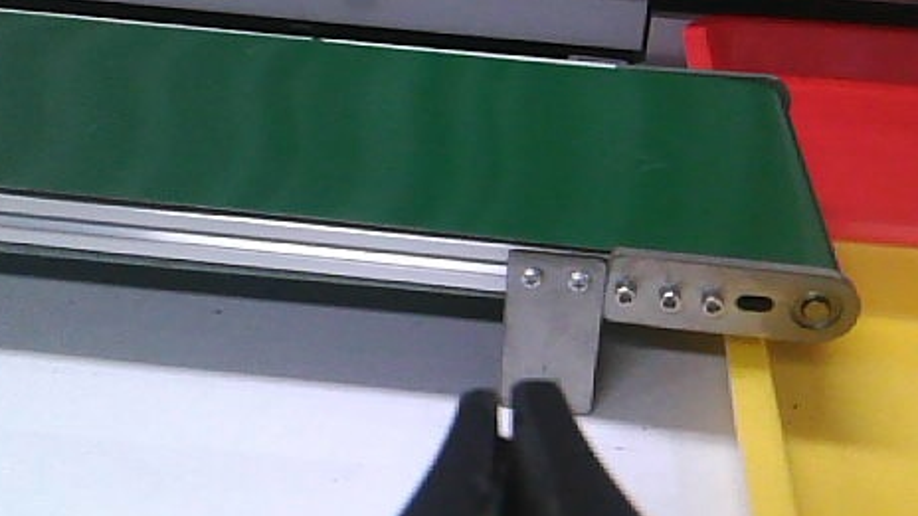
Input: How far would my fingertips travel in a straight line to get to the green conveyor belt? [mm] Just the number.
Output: 346
